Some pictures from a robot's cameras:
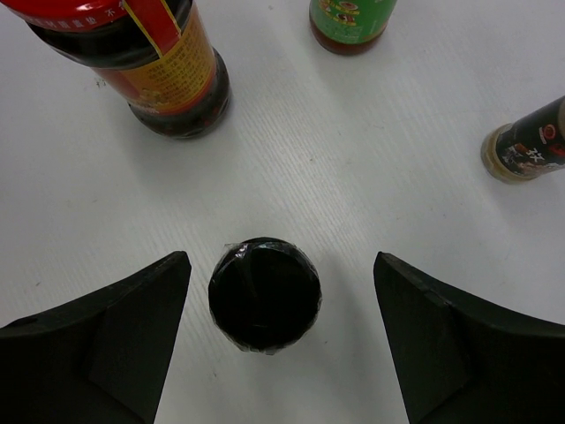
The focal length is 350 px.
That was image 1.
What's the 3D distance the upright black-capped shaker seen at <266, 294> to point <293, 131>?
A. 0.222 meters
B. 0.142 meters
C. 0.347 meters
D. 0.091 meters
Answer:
B. 0.142 meters
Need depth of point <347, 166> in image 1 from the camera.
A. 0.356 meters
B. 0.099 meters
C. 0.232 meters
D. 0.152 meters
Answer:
C. 0.232 meters
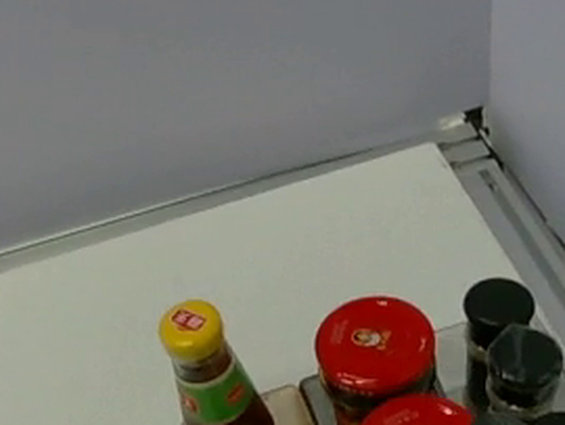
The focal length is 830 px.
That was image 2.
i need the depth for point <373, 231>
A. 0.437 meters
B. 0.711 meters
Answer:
B. 0.711 meters
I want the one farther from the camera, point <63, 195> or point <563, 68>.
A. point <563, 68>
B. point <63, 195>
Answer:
B. point <63, 195>
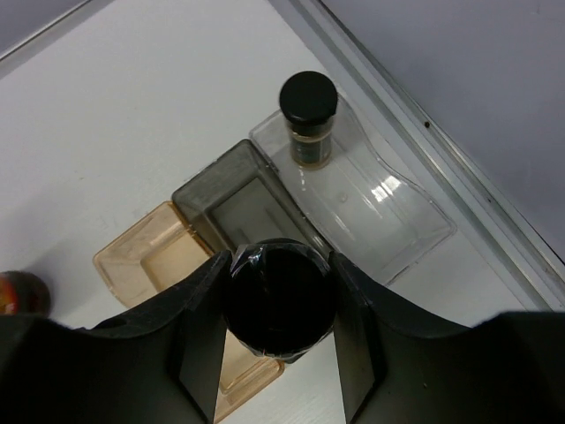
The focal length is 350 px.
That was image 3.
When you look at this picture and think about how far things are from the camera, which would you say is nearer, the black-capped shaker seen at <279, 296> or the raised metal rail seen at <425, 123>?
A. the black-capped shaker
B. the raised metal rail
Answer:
A. the black-capped shaker
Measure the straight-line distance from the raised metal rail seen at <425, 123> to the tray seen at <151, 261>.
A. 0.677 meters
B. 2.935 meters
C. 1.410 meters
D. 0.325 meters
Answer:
D. 0.325 meters
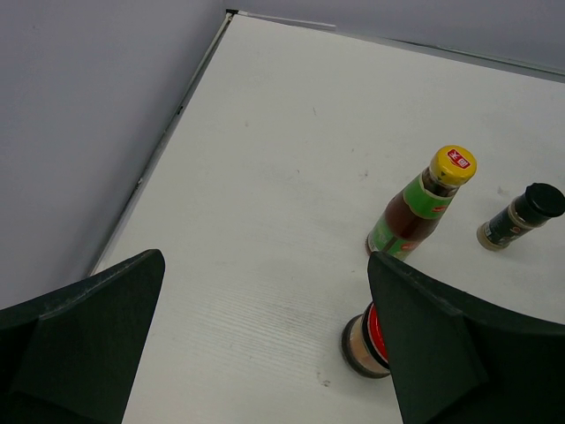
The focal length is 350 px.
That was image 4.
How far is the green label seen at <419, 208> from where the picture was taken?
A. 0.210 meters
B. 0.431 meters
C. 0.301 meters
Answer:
C. 0.301 meters
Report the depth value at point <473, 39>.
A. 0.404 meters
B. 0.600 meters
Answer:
B. 0.600 meters
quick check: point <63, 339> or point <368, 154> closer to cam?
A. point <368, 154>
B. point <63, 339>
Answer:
B. point <63, 339>
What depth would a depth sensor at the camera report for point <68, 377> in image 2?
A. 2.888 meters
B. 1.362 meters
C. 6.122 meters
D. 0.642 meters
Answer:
D. 0.642 meters
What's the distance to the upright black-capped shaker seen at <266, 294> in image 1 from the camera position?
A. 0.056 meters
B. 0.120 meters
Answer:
B. 0.120 meters
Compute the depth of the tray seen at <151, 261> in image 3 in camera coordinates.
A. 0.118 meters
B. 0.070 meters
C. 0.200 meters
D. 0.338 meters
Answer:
D. 0.338 meters
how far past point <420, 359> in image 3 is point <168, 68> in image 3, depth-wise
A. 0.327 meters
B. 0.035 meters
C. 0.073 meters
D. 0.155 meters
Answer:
A. 0.327 meters
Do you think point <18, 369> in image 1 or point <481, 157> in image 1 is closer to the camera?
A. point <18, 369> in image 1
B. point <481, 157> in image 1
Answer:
A. point <18, 369> in image 1
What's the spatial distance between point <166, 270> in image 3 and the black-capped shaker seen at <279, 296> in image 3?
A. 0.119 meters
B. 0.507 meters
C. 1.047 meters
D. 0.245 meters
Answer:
D. 0.245 meters
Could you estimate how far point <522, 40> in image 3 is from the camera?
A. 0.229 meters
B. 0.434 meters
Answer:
A. 0.229 meters
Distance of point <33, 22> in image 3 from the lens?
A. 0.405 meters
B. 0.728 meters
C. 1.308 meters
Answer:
A. 0.405 meters
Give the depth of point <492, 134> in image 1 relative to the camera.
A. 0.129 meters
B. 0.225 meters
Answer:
B. 0.225 meters
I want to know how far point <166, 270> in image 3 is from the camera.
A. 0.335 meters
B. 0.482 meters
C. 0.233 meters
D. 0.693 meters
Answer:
A. 0.335 meters
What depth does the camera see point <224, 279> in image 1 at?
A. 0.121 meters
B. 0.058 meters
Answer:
A. 0.121 meters
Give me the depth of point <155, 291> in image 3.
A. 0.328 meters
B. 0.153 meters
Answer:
A. 0.328 meters
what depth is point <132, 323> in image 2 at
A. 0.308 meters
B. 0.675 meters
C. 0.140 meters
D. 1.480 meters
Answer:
B. 0.675 meters
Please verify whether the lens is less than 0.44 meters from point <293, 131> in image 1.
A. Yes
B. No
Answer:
A. Yes
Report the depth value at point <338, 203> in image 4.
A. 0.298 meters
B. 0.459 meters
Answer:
B. 0.459 meters
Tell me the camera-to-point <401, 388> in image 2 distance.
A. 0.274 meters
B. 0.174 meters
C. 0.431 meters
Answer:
C. 0.431 meters
